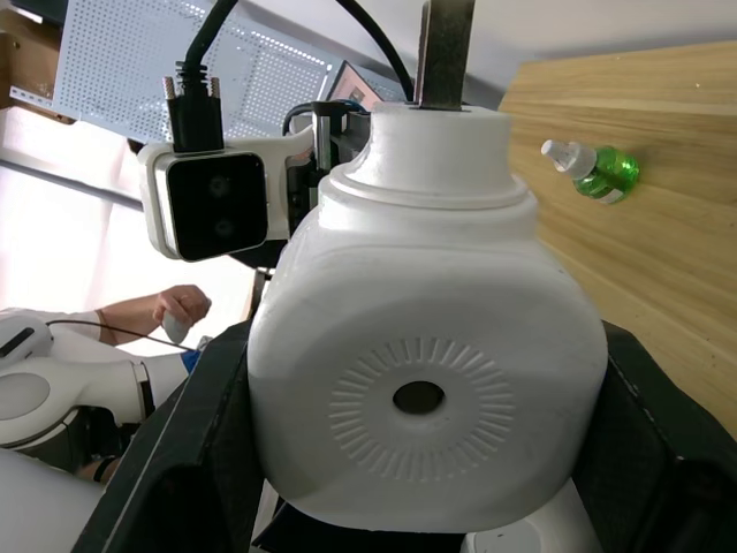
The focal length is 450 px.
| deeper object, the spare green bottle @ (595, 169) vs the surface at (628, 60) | The surface at (628, 60). |
